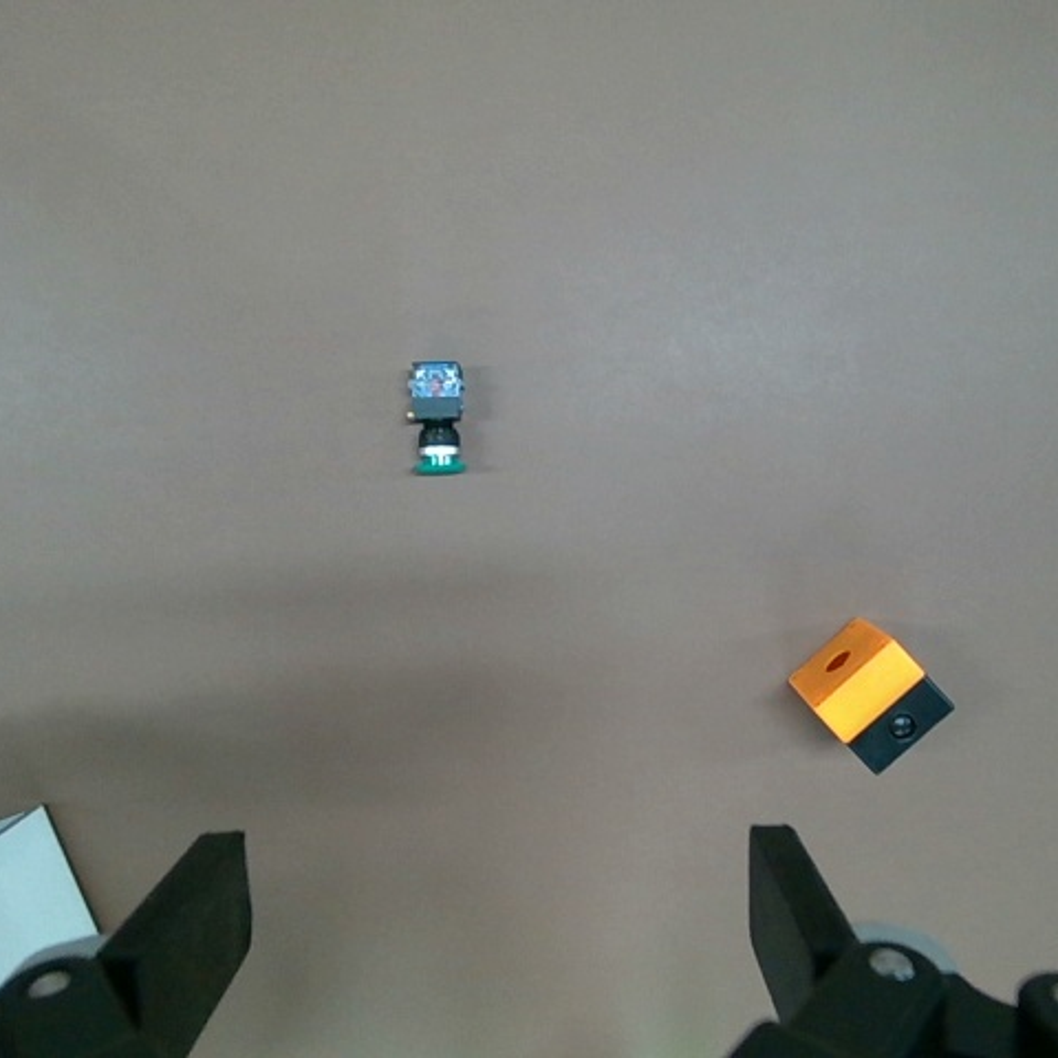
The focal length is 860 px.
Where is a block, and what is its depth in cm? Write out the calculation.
Location: (876, 699)
Edges: (827, 645), (916, 743)
Size in pixels = √((916 - 827)² + (743 - 645)²) = 132 px
Physical size ≈ 9.0 cm
Depth = focal length × physical size / size in pixels = 860 × 9.0 / 132 = 58.6 cm
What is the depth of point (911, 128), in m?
0.598
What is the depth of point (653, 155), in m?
0.604
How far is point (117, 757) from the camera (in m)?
0.665
